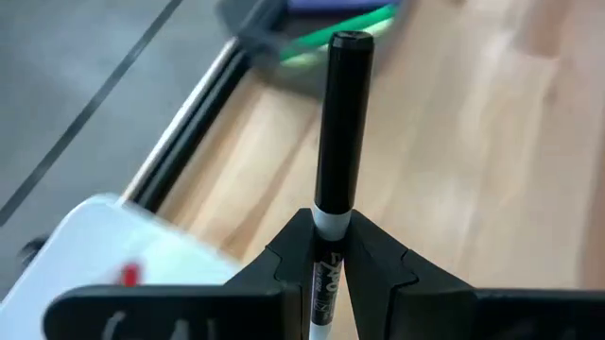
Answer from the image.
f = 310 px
the black-capped white marker at column 337, row 142 depth value: 7.8 centimeters.
point column 122, row 85 camera depth: 156.0 centimeters.
z offset point column 81, row 191 from point column 162, row 170: 106.8 centimeters.
depth reading for point column 106, row 24: 178.7 centimeters.
the black-capped white marker at column 337, row 142 to point column 122, row 85 dist: 181.1 centimeters.
distance point column 106, row 24 to point column 305, row 112: 206.6 centimeters.
real distance point column 81, row 191 to point column 162, row 170: 137.2 centimeters.
